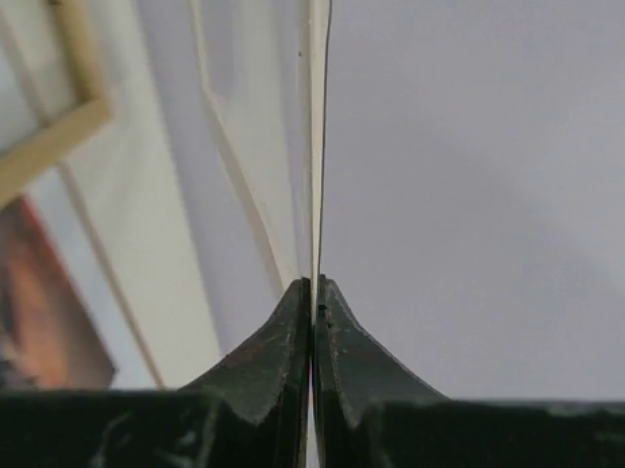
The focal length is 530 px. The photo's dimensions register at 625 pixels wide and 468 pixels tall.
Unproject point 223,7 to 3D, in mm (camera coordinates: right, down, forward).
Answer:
(-89, -226, 521)

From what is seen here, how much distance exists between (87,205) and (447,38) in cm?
37.4

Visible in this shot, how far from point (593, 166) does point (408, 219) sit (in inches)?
8.45

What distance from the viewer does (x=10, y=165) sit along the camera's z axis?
298 mm

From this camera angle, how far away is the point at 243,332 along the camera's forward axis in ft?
2.361

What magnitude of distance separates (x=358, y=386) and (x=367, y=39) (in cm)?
50.1

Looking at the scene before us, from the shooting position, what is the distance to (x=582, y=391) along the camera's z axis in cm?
74.4

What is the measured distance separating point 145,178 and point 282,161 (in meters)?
0.161

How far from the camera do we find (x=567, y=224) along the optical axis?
616mm

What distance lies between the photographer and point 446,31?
520mm

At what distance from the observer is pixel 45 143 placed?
33.0 cm

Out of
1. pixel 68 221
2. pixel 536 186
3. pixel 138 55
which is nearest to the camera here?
pixel 68 221

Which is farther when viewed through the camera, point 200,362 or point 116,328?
point 200,362

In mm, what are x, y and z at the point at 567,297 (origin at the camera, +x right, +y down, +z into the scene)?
(326, 81, 667)

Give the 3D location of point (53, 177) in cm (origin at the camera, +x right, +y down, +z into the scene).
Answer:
(-17.1, -3.8, 35.1)

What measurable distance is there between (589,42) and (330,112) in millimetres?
272

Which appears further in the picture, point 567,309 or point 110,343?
point 567,309

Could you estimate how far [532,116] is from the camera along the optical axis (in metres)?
0.556

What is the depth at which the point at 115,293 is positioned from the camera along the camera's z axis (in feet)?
1.405

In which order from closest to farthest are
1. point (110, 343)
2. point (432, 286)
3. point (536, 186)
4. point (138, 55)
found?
point (110, 343), point (138, 55), point (536, 186), point (432, 286)

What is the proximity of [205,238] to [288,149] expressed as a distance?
156 millimetres

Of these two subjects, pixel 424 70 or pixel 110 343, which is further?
pixel 424 70

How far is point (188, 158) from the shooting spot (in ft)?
1.972
